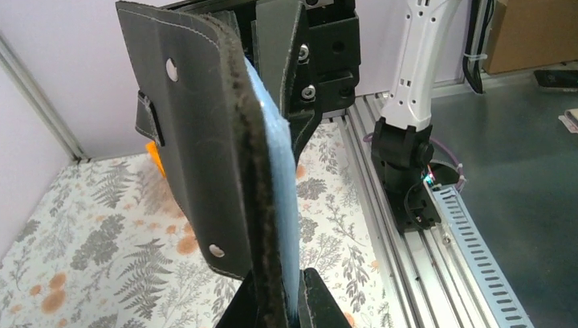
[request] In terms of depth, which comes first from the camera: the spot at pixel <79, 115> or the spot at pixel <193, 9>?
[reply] the spot at pixel <193, 9>
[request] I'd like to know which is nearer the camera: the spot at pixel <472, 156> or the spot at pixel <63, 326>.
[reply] the spot at pixel <63, 326>
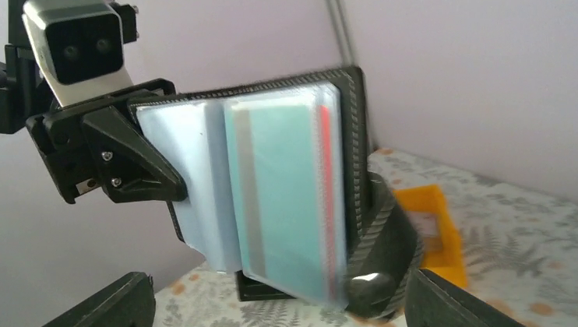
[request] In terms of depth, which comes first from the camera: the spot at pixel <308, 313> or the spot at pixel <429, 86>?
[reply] the spot at pixel <308, 313>
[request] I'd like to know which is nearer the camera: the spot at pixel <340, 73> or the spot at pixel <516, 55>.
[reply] the spot at pixel <340, 73>
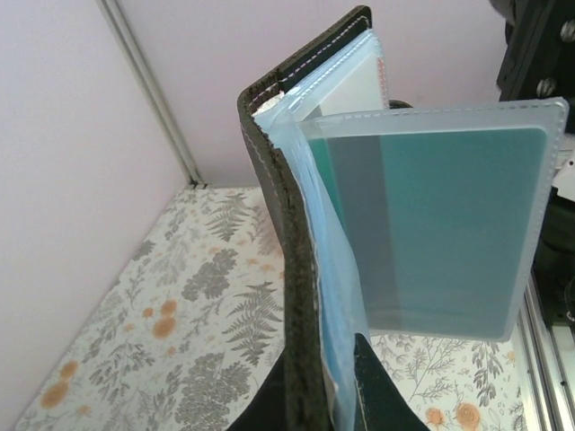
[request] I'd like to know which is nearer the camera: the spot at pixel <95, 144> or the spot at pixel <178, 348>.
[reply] the spot at pixel <178, 348>
